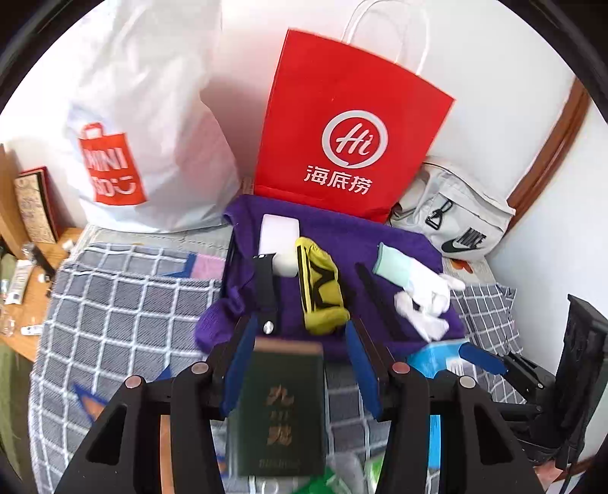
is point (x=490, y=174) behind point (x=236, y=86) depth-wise Yes
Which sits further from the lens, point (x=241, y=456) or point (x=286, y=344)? Point (x=286, y=344)
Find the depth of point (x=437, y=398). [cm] 6.3 centimetres
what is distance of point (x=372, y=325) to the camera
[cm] 29.1 centimetres
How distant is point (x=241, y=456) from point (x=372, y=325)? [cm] 22.4 centimetres
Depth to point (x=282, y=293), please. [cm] 28.5 centimetres
